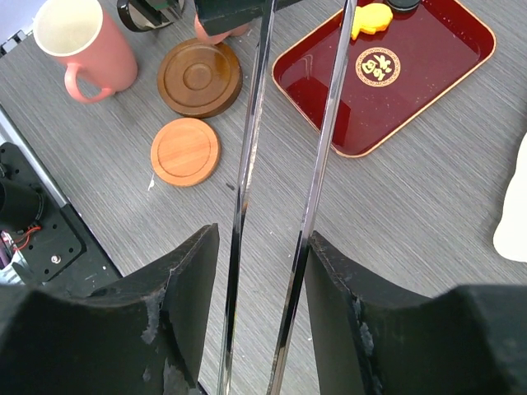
**To make the centring error on the pink mug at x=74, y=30 worse, should the camera be rotated right or left?
1: left
2: right**
2

**To push the pink mug aside, should the gripper travel along the left or right part of the frame?
1: left
2: right**
1

